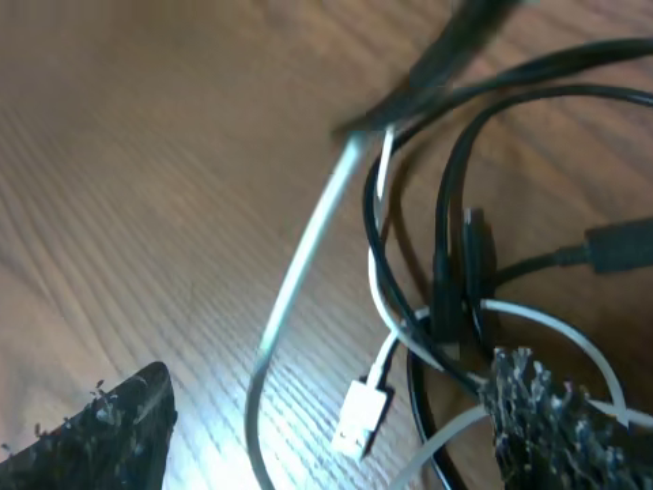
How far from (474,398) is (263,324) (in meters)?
0.086

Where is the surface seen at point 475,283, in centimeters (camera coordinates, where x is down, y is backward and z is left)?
(1.4, -16.0, -5.4)

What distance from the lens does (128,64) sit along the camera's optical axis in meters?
0.247

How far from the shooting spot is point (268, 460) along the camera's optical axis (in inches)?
6.69

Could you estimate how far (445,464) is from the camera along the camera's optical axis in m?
0.152

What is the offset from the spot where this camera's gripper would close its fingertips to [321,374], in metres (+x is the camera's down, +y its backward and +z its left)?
(0.016, -0.078, 0.000)

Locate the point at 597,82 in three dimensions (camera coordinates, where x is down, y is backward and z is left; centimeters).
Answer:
(-6.3, -17.1, -10.5)

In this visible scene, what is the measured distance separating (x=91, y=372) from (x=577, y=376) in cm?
20.2

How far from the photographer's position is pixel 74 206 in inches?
9.15

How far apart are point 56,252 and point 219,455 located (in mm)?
138

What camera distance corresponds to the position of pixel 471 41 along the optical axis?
19.0cm

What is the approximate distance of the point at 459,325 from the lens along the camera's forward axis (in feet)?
0.513

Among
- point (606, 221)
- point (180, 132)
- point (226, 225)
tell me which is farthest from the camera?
point (180, 132)

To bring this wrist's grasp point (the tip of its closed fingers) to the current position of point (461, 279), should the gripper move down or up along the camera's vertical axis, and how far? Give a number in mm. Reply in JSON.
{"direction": "up", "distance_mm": 22}

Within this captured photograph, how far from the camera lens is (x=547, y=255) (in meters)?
0.160

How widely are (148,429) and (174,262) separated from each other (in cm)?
12.5

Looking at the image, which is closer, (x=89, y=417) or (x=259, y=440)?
(x=89, y=417)

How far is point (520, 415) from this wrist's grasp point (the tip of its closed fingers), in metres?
0.040

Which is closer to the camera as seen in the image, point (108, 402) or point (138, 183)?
point (108, 402)

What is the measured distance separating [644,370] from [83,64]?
1.021 ft

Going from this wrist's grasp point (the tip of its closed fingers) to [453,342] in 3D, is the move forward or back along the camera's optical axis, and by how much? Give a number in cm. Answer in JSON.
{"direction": "forward", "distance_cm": 6.2}

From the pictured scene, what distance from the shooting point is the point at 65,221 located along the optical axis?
23.1 cm

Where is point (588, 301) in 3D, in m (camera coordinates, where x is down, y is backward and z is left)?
(0.019, -0.153, -0.090)

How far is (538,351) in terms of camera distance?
0.153 meters

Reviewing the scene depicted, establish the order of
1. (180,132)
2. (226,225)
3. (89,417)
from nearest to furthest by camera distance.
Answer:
(89,417), (226,225), (180,132)

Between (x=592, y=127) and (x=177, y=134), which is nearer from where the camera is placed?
(x=592, y=127)
